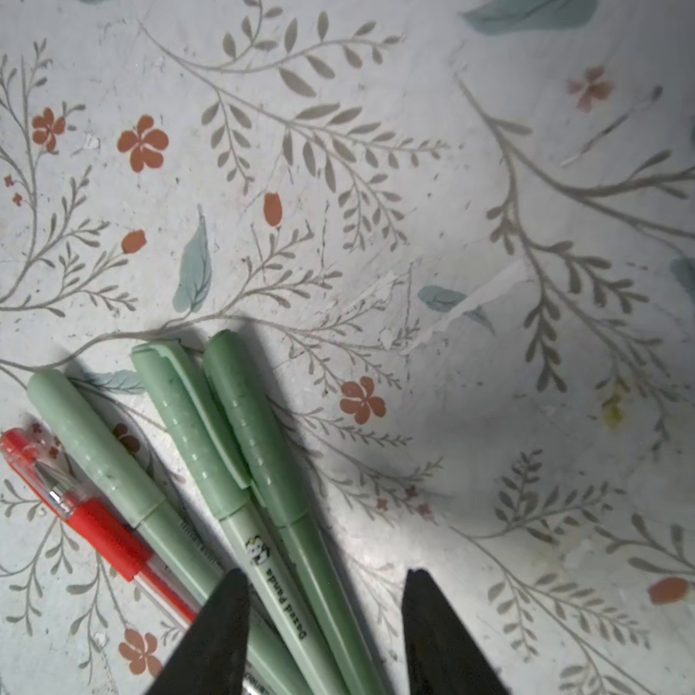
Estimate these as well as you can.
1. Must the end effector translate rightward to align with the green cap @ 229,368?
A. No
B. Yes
A
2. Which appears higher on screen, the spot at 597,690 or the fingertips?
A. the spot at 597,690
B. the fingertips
B
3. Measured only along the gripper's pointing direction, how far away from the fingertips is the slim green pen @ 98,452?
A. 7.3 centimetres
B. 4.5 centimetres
B
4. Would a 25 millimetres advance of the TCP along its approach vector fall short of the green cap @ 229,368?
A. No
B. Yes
B
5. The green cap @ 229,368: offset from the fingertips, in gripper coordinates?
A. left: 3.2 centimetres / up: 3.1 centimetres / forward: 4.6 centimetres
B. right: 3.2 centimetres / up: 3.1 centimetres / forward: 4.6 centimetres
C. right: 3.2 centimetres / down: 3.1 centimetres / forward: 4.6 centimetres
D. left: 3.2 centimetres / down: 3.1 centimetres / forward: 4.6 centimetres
A
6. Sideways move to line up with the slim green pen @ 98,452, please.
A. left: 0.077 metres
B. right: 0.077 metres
A
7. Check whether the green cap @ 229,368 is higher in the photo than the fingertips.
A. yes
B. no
A
